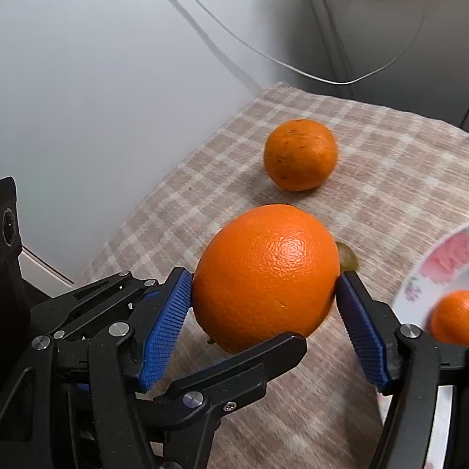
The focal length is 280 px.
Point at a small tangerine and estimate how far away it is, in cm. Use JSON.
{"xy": [458, 316], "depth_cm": 11.7}
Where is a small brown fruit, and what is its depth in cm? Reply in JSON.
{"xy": [347, 257], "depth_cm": 18.8}
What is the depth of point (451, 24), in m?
0.258
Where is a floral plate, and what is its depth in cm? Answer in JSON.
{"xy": [461, 252], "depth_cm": 14.9}
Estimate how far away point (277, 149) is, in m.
0.253
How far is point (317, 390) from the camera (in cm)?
15.2
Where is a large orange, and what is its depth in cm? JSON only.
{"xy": [269, 260], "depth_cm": 10.6}
